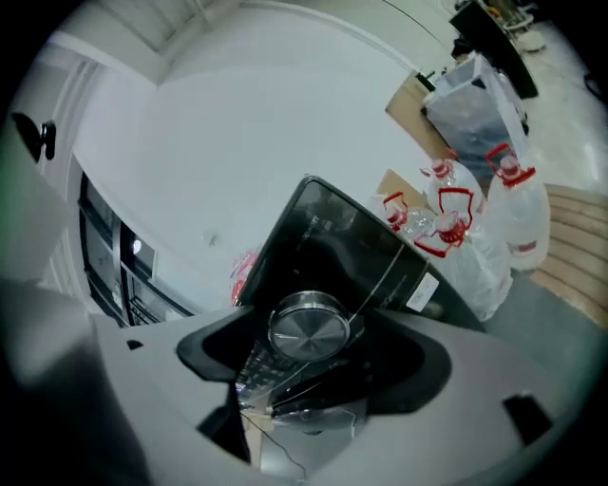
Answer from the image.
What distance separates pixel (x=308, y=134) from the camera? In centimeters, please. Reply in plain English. I'd estimate 72.0 centimeters.
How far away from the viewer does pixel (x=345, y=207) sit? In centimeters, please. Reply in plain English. It's 9.8 centimeters away.
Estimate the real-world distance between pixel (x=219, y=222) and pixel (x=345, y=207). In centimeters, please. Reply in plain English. It's about 93.5 centimeters.
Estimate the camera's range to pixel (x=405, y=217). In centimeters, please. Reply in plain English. Roughly 46.9 centimeters from the viewpoint.
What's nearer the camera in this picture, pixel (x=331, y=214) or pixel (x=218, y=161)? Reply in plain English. Pixel (x=331, y=214) is nearer.
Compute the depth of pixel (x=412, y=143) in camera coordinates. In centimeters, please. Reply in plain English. About 76.2 centimeters from the camera.
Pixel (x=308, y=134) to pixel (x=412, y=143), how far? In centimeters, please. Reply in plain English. Roughly 74.5 centimeters in a straight line.
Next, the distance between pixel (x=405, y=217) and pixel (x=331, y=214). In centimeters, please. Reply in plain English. Roughly 51.2 centimeters.
